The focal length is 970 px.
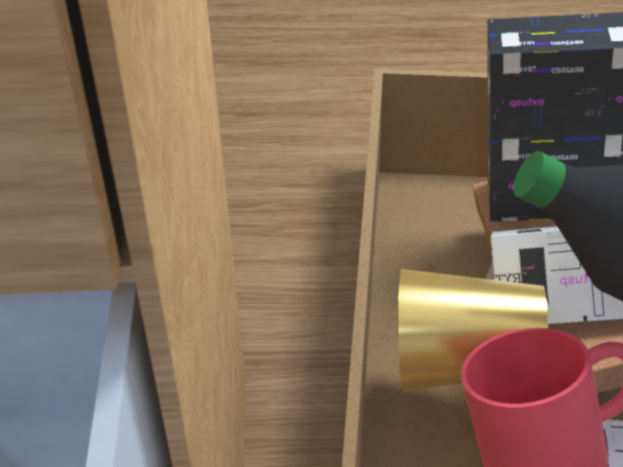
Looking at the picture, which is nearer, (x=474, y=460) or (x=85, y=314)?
(x=85, y=314)

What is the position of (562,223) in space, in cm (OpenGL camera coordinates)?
(15.0, 0.6, -57.3)

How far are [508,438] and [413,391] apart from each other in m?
0.193

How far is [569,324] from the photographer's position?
733 millimetres

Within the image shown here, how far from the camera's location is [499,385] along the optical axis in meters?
0.636

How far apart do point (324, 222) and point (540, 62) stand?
11.15 inches

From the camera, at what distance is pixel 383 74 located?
2.921 ft

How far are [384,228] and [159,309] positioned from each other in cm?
60.1

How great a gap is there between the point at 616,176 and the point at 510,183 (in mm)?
224

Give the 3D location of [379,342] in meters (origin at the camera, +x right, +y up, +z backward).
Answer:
(0.057, -0.091, -0.801)

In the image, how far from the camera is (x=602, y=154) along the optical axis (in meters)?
0.760

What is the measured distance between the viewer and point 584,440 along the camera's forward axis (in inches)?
22.64

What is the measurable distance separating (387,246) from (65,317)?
534 mm

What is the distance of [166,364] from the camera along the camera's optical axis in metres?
0.336

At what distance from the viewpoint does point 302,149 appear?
1.003 metres

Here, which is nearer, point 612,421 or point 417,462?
point 612,421

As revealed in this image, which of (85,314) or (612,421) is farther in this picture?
(612,421)

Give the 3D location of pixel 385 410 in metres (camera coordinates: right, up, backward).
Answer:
(0.057, -0.137, -0.750)

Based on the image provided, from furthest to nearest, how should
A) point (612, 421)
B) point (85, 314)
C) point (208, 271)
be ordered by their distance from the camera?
1. point (612, 421)
2. point (208, 271)
3. point (85, 314)

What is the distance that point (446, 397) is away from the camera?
0.757 meters

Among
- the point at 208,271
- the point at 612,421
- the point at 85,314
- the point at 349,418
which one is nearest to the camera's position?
the point at 85,314

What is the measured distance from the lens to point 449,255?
2.877ft

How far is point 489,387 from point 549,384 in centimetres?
4.2
